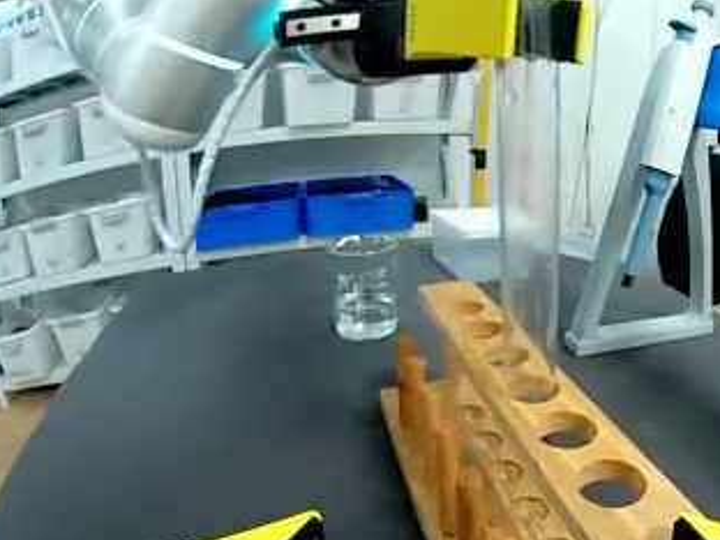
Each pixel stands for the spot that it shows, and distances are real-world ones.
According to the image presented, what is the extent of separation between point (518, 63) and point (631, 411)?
0.26m

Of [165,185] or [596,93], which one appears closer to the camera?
[165,185]

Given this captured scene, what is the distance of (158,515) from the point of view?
241 mm

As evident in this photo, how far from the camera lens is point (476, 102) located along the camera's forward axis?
1.75 metres

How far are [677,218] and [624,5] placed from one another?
162.1 cm

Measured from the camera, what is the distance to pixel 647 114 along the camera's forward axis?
32.5 centimetres

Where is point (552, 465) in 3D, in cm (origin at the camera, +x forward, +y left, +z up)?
(13.6, -5.9, -6.2)

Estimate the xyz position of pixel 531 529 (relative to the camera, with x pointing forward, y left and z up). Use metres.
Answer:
(0.188, -0.074, -0.118)

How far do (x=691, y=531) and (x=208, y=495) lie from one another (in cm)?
25.5

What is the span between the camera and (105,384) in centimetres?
40.1

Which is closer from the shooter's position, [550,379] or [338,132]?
[550,379]

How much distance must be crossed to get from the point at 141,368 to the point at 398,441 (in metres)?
0.28

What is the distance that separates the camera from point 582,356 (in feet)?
1.21

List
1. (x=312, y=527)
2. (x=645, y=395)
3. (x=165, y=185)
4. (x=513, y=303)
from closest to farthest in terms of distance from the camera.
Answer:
(x=312, y=527) < (x=513, y=303) < (x=645, y=395) < (x=165, y=185)

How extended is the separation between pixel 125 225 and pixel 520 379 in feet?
6.25

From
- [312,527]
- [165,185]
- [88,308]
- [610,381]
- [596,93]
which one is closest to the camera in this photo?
[312,527]

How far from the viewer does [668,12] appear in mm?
2244

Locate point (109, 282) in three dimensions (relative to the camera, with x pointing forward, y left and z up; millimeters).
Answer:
(2100, 1205, -9)

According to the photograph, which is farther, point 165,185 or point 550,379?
point 165,185

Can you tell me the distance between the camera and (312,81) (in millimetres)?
1660

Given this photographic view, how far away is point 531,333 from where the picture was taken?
167mm

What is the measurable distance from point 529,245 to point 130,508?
265 mm

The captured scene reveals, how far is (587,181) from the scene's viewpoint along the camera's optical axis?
96.76 inches
